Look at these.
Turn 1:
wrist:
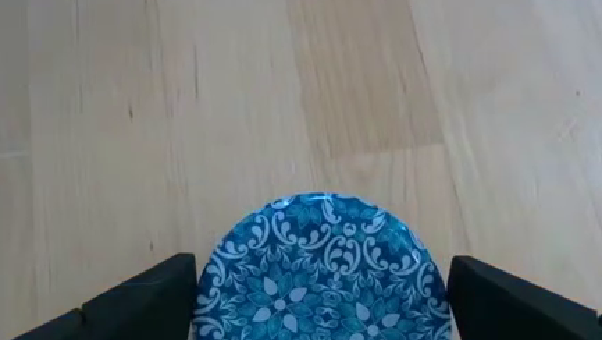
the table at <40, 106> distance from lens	15.2cm.
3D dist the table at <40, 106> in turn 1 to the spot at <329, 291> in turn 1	11.9cm.
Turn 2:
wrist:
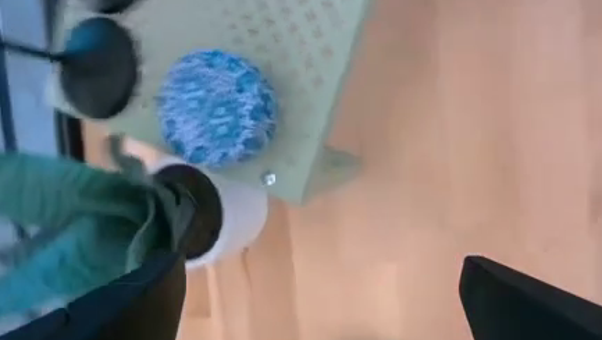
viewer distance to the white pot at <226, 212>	35.2cm.
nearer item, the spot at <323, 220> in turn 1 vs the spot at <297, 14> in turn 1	The spot at <323, 220> in turn 1.
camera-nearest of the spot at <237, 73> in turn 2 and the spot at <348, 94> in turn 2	The spot at <237, 73> in turn 2.
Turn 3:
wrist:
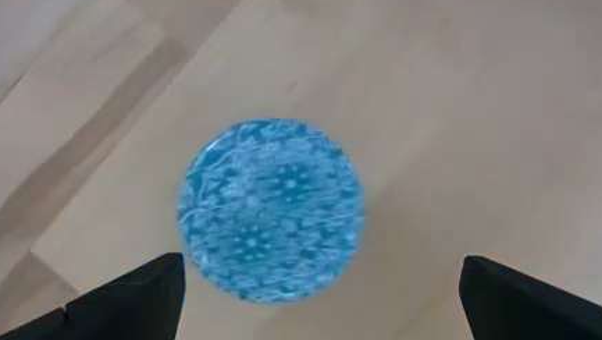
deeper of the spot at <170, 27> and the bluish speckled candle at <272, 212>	The spot at <170, 27>.
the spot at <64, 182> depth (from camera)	18.0cm.
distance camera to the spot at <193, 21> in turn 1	16.6cm.
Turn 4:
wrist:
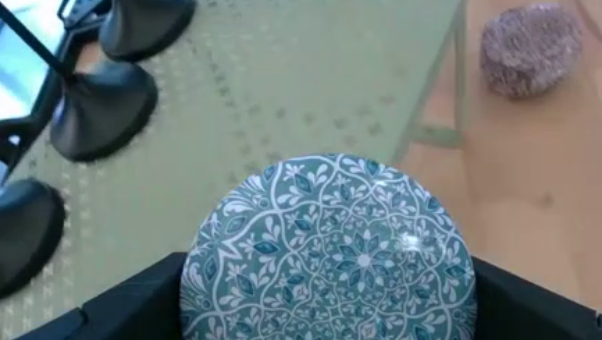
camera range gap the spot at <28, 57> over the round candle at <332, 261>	229.0cm.
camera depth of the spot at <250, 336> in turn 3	18.5cm.
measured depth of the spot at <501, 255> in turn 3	19.3cm.
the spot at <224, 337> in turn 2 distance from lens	43.4cm.
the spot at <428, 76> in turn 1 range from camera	16.8cm.
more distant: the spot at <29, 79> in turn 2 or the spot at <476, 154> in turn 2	The spot at <29, 79> in turn 2.
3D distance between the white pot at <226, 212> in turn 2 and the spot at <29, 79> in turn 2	166.4cm.
